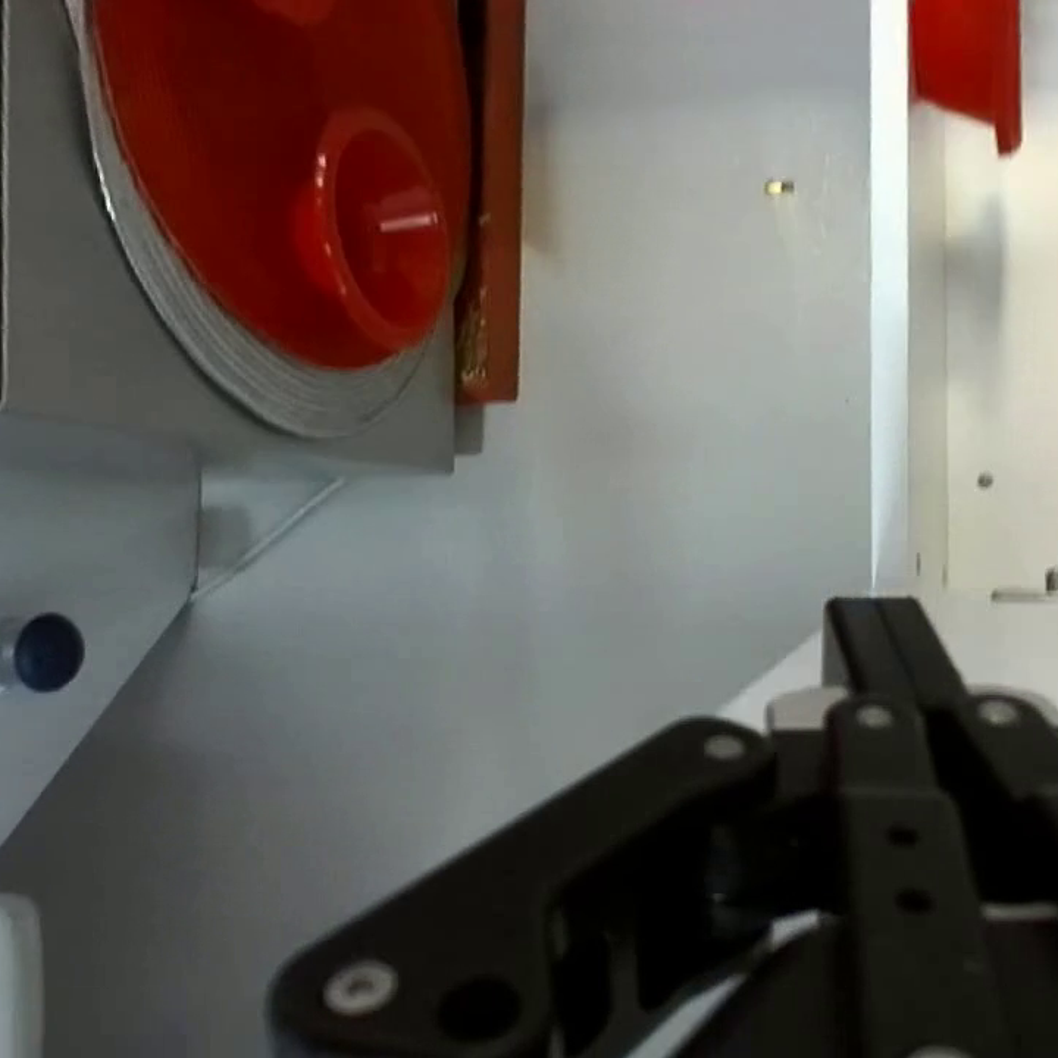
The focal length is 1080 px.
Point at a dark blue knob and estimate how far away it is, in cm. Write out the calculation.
Location: (50, 644)
Opposite edges: (49, 613), (49, 692)
Size in pixels = 692 - 613 = 79 px
Actual size: about 5.9 cm
Depth = focal length * actual size / size in pixels = 1080 * 5.9 / 79 = 80.7 cm
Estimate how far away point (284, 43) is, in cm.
64.9
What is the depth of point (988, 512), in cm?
82.1
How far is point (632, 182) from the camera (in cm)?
95.1
